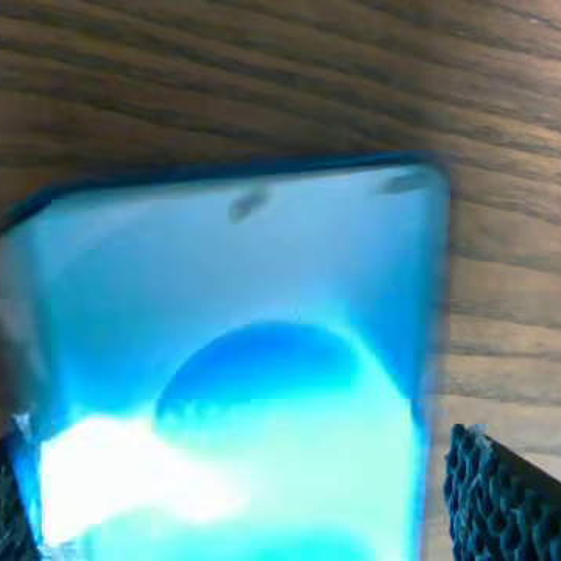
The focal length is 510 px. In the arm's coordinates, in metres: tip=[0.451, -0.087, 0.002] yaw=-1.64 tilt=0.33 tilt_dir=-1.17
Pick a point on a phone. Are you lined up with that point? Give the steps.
Phone: at (218, 343)
Spot straight below the gripper: (245, 450)
Error right in the image ~ -0.005 m
Error up in the image ~ 0.022 m
Image right, in the arm's axes = (cos(yaw), sin(yaw)) = (cos(-1.64), sin(-1.64)) = (-0.069, -0.998)
Image up, in the arm's axes = (-sin(yaw), cos(yaw)) = (0.998, -0.069)
Move = error right * image right + error up * image up = -0.005 * (-0.069, -0.998) + 0.022 * (0.998, -0.069) = (0.022, 0.003) m
New position = tip + move = (0.451, -0.087) + (0.022, 0.003) = (0.473, -0.084) m
Length of the move = sqrt(0.022**2 + 0.003**2) = 0.022 m
Lined up (within 0.02 m)? 0.022 >= 0.02, so no
